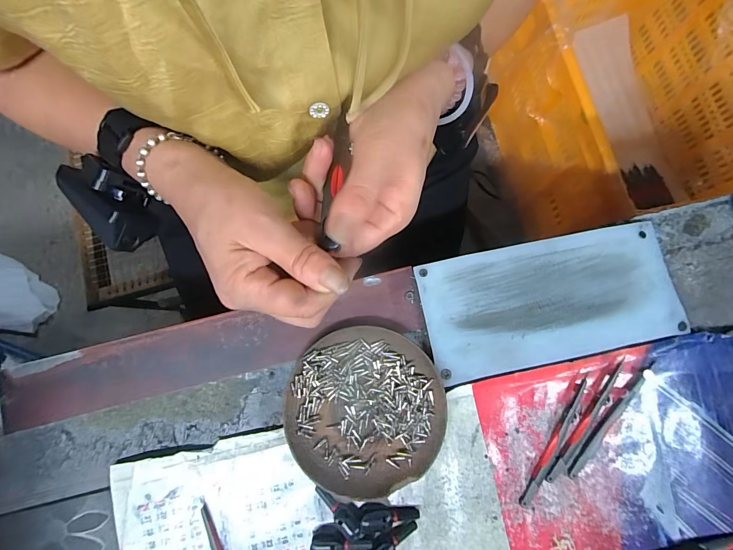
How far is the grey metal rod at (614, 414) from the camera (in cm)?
27.1
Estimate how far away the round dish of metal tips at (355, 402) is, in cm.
26.3
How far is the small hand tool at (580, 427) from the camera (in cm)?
26.8
